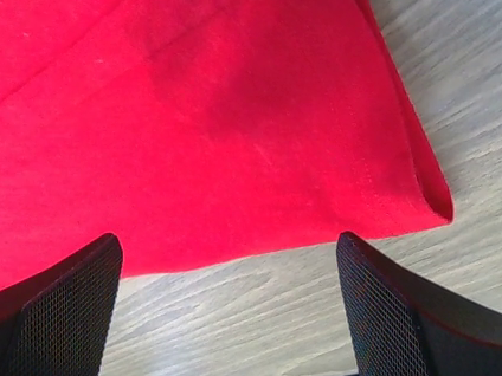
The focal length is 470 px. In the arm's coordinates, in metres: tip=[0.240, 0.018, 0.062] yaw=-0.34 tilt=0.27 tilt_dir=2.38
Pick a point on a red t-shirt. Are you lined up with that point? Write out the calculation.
Red t-shirt: pixel (98, 62)
Where the gripper would land: (258, 148)
Error right in the image ≈ -0.060 m
Error up in the image ≈ 0.032 m
Image right, in the arm's axes = (cos(yaw), sin(yaw)) = (cos(-0.34), sin(-0.34)) = (0.943, -0.333)
Image up, in the arm's axes = (-sin(yaw), cos(yaw)) = (0.333, 0.943)
Move = error right × image right + error up × image up = -0.060 × (0.943, -0.333) + 0.032 × (0.333, 0.943) = (-0.046, 0.050) m
New position = tip + move = (0.240, 0.018) + (-0.046, 0.050) = (0.194, 0.068) m
Distance to move = √((-0.046)² + 0.050²) = 0.068 m
Lined up (within 0.02 m)? 0.068 ≥ 0.02, so no
